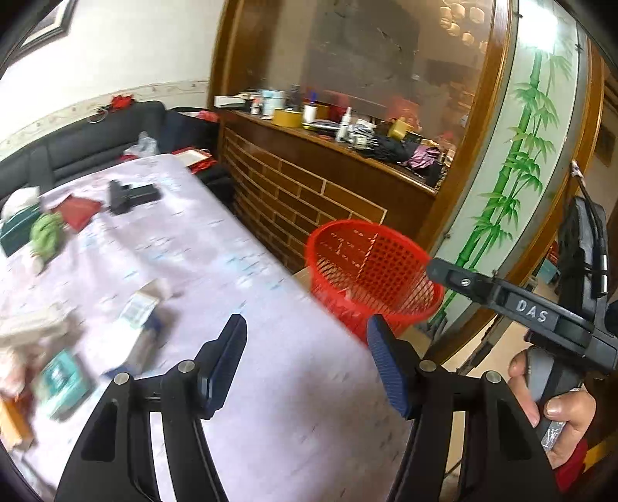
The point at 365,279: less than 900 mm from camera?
yes
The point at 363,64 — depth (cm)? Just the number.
58.9
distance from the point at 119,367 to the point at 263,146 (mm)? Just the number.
854
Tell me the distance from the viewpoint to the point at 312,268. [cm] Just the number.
28.2
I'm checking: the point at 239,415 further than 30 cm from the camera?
no
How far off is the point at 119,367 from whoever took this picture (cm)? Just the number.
14.5
